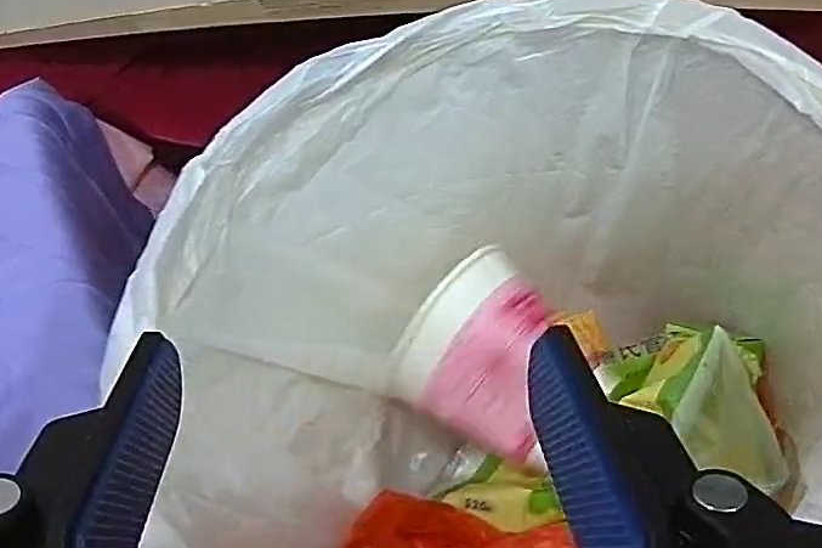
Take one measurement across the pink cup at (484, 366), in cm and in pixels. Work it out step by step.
Real size ≈ 7.1 cm
Endpoints: (450, 427), (530, 288)
Apparent size = sqrt((530 - 450)^2 + (427 - 288)^2) = 160 px
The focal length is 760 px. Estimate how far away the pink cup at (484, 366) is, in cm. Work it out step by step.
Distance = focal length * real size / apparent size = 760 * 7.1 / 160 = 33.7 cm
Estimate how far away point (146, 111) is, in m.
0.63
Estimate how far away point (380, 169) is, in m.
0.32
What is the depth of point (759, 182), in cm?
24.7
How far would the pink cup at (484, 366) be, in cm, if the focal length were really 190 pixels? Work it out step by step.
Distance = focal length * real size / apparent size = 190 * 7.1 / 160 = 8.4 cm
